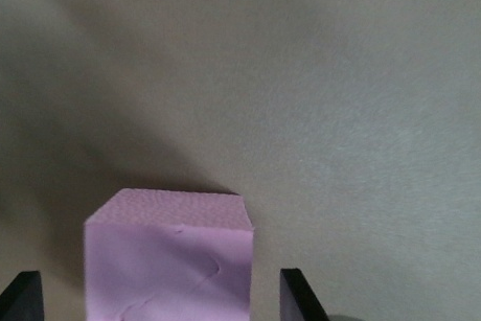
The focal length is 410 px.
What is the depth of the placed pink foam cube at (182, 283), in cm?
14.5
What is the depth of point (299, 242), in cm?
19.9
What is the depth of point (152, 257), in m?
0.141
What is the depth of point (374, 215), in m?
0.196
